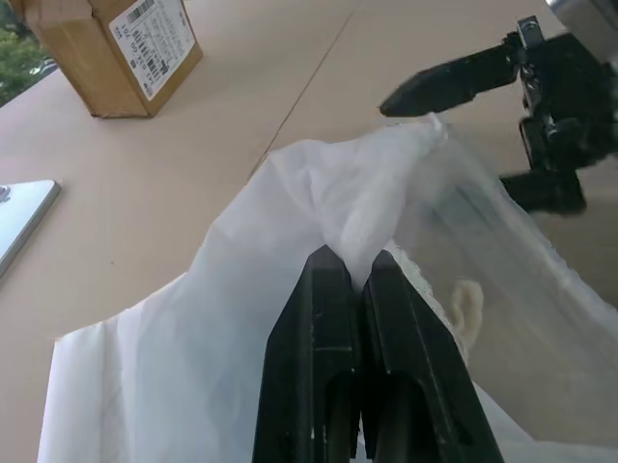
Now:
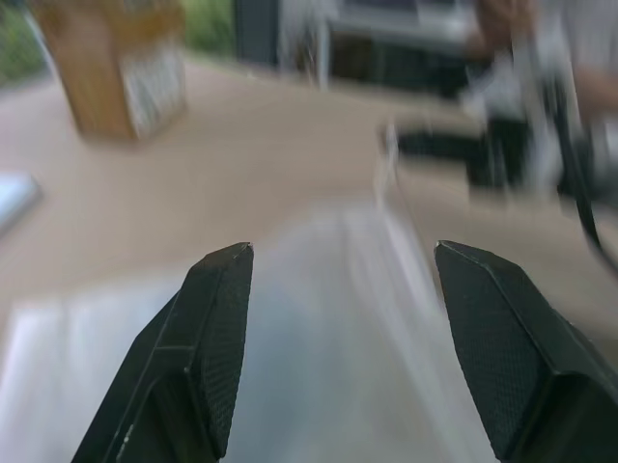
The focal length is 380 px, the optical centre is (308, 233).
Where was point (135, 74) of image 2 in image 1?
[123, 22]
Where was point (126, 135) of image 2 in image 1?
[137, 102]
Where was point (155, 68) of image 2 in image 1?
[148, 9]
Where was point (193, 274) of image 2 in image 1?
on the gripper
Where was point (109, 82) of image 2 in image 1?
[98, 41]
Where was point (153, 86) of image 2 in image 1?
[151, 33]
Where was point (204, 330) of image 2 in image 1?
on the gripper
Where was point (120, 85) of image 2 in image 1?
[110, 41]
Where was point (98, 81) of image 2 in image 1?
[87, 43]
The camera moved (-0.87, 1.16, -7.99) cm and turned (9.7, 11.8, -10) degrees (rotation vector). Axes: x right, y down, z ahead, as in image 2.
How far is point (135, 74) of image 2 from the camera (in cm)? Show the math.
Same point in image 1: (123, 22)
Lens distortion: small
Without the rotation = (123, 22) rotated by (-9.7, -11.8, 10) degrees = (74, 45)
Shift in x = 74 - 135 = -61 px
Pixels from centre = 74 - 308 = -234 px
Depth = (focal length · move right - pixels from centre · move ahead) / shift = (380 · (-0.87) - (-234) · (-7.99)) / (-61) = (-330.6 - 1869.66) / (-61) = -2200.26 / (-61) = 36.1 cm
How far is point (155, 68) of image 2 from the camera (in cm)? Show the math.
Same point in image 1: (148, 9)
Lens distortion: small
Without the rotation = (148, 9) rotated by (-9.7, -11.8, 10) degrees = (105, 41)
Shift in x = 105 - 155 = -50 px
Pixels from centre = 105 - 308 = -203 px
Depth = (focal length · move right - pixels from centre · move ahead) / shift = (380 · (-0.87) - (-203) · (-7.99)) / (-50) = (-330.6 - 1621.97) / (-50) = -1952.57 / (-50) = 39.1 cm
